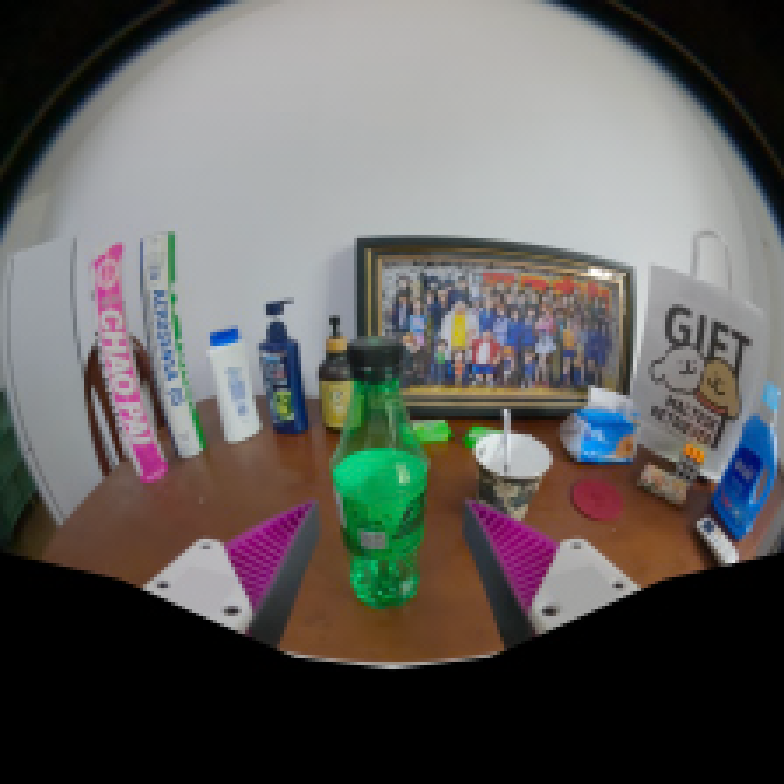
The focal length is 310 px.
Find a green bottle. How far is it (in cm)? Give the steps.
Location: (379, 467)
Endpoints: (334, 472), (425, 472)
Size in pixels = 425 − 334 = 91 px
Physical size ≈ 5.7 cm
Distance from the camera = focal length × physical size ÷ size in pixels = 310 × 5.7 ÷ 91 = 19.4 cm
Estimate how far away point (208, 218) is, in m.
0.566
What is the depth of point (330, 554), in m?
0.307
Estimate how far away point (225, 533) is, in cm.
31.7
